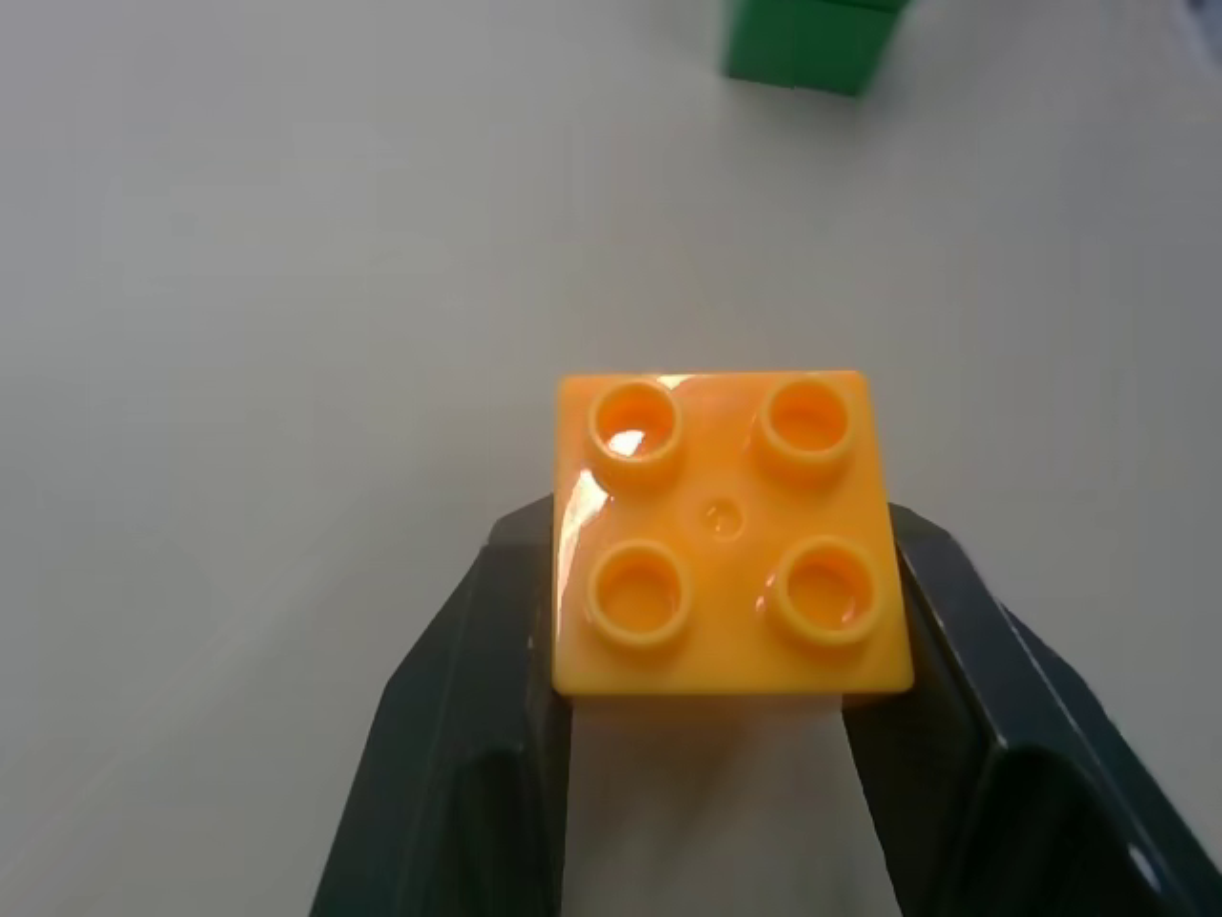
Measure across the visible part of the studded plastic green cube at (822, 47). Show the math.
Real size ≈ 3.0 cm
Edges: (728, 47), (884, 47)
Size in the image = 884 - 728 = 156 px
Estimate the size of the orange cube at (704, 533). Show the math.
Real size ≈ 3.3 cm
Edges: (554, 536), (890, 531)
Size in the image = √((890 - 554)² + (536 - 531)²) = 336 px
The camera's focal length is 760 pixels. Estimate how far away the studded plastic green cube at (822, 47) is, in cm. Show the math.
Distance from the camera = focal length × real size / size in the image = 760 × 3.0 / 156 = 14.6 cm
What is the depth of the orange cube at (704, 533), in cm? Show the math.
Distance from the camera = focal length × real size / size in the image = 760 × 3.3 / 336 = 7.5 cm
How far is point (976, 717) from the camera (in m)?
0.06
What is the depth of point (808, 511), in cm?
7.5
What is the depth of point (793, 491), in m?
0.07
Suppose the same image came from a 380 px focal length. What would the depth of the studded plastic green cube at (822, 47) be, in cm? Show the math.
Distance from the camera = focal length × real size / size in the image = 380 × 3.0 / 156 = 7.3 cm
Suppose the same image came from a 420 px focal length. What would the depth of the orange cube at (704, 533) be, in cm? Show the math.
Distance from the camera = focal length × real size / size in the image = 420 × 3.3 / 336 = 4.1 cm
